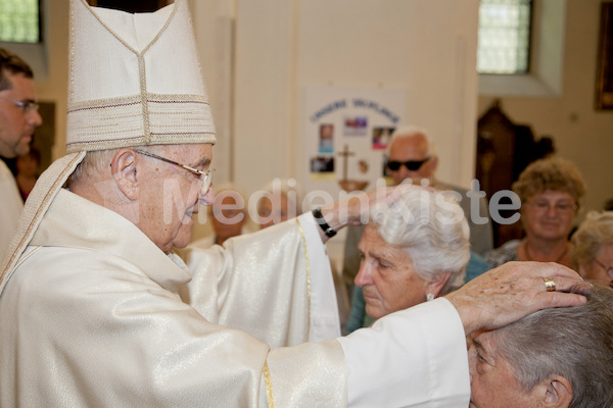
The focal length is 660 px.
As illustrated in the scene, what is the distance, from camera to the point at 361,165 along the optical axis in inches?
234

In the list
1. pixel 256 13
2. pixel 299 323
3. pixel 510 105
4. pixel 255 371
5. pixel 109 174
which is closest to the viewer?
pixel 255 371

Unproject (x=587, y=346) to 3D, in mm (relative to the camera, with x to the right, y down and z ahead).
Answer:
(677, 343, 1582)

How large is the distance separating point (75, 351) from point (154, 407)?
25 centimetres

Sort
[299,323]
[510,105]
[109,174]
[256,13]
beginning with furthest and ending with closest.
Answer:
[510,105]
[256,13]
[299,323]
[109,174]

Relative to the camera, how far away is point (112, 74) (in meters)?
1.87

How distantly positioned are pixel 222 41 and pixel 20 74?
2535 mm

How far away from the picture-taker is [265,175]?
229 inches

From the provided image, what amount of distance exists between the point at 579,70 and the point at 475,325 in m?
10.9

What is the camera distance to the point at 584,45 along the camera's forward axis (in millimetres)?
11227

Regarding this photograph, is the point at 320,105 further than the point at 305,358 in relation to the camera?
Yes

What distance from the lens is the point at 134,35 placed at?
1904mm

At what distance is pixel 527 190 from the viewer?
379 centimetres

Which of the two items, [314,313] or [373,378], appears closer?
[373,378]

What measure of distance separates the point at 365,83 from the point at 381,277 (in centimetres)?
368

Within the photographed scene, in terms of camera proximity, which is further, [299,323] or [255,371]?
[299,323]

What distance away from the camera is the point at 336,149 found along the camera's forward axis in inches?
232

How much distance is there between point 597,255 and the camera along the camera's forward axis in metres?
2.75

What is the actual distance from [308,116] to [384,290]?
3.55 m

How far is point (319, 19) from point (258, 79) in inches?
29.3

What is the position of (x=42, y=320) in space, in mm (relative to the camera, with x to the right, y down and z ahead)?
(-668, 296, 1662)

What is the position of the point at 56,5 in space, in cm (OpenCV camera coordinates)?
(-346, -275, 910)

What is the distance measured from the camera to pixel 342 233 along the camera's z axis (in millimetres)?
5707
